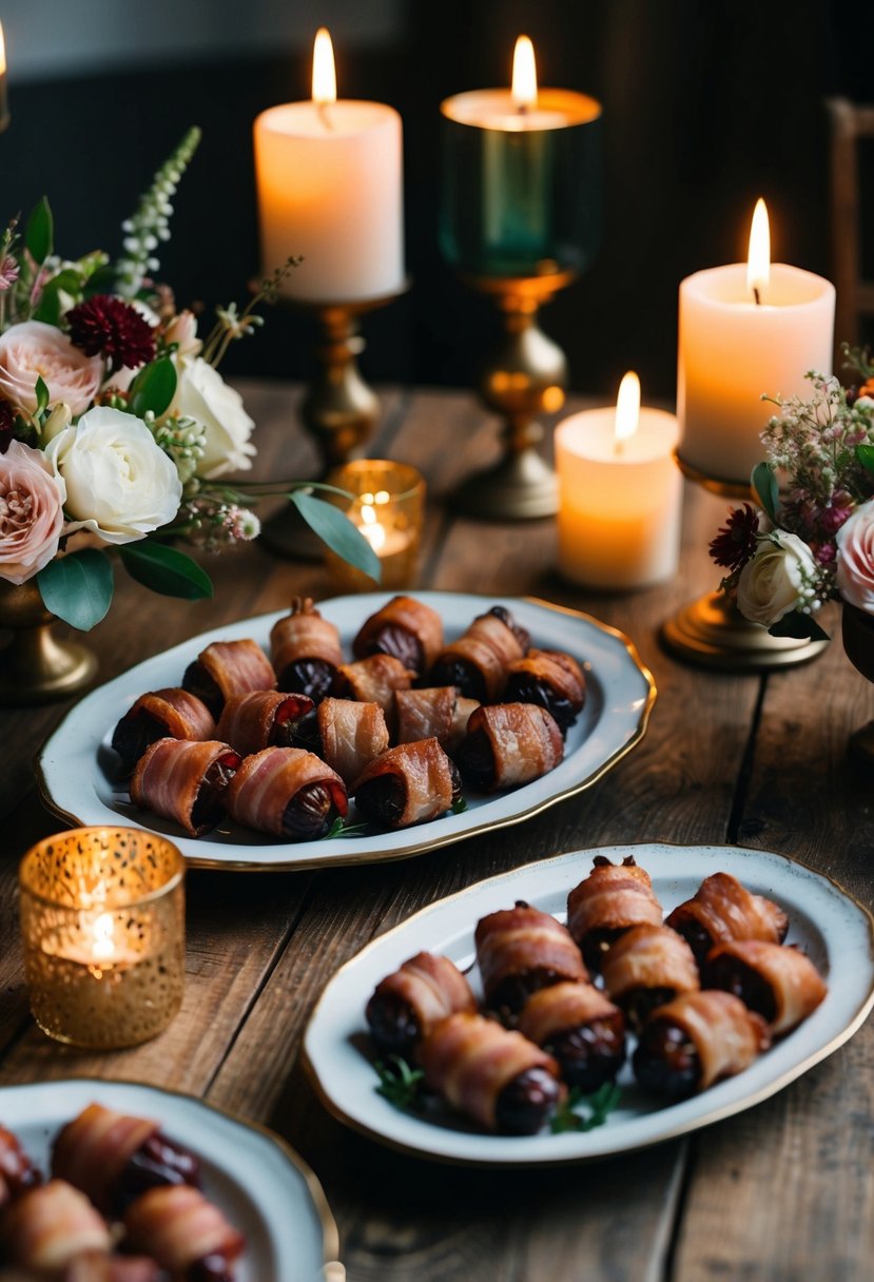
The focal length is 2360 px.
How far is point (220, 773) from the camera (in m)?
0.976
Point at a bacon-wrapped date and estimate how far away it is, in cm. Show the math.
Location: (119, 1158)
Edge pixels: (53, 1149), (199, 1168)
Apparent size = √((199 - 53)² + (1168 - 1149)²) = 147 px
Physical size ≈ 4.9 cm
Depth = focal length · physical size / apparent size = 2360 · 4.9 / 147 = 78.7 cm
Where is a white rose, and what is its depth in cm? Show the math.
Location: (114, 476)
Edge pixels: (76, 425), (154, 528)
Apparent size = √((154 - 76)² + (528 - 425)²) = 129 px
Physical size ≈ 5.7 cm
Depth = focal length · physical size / apparent size = 2360 · 5.7 / 129 = 104.3 cm
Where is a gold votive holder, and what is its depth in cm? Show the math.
Location: (102, 936)
Edge pixels: (100, 829), (105, 1049)
Apparent size = √((105 - 100)² + (1049 - 829)²) = 220 px
Physical size ≈ 8.2 cm
Depth = focal length · physical size / apparent size = 2360 · 8.2 / 220 = 88.0 cm
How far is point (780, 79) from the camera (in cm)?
180.8
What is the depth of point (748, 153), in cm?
184.8
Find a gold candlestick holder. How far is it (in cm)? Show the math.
Location: (518, 401)
Edge pixels: (510, 518), (528, 277)
Apparent size = √((528 - 510)² + (518 - 277)²) = 242 px
Physical size ≈ 13.9 cm
Depth = focal length · physical size / apparent size = 2360 · 13.9 / 242 = 135.6 cm
